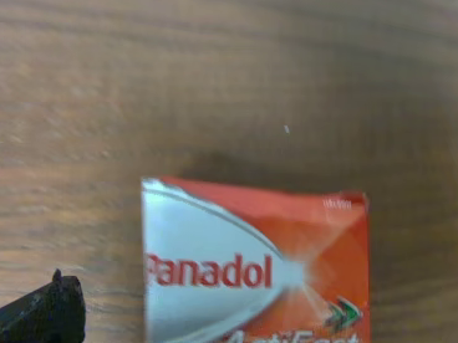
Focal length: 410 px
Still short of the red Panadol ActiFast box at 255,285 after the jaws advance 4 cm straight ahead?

no

